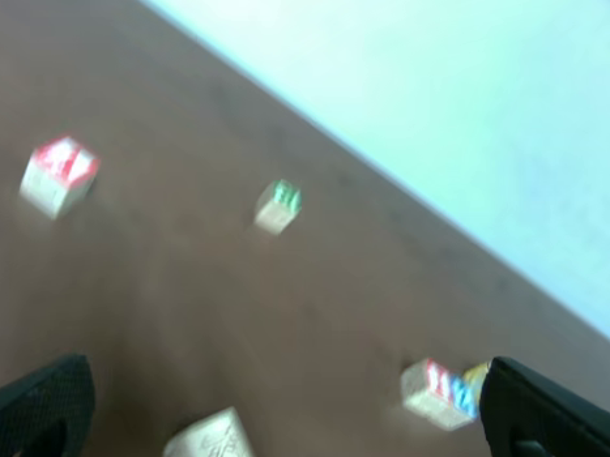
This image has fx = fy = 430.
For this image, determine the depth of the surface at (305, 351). Approx. 0.340 m
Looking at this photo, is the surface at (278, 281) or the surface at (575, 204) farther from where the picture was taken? The surface at (575, 204)
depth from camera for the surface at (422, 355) Approx. 0.443 m
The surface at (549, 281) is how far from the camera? Approx. 0.838 m
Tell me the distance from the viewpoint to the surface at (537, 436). Approx. 0.078 m
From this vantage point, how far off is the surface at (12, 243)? Approx. 0.239 m
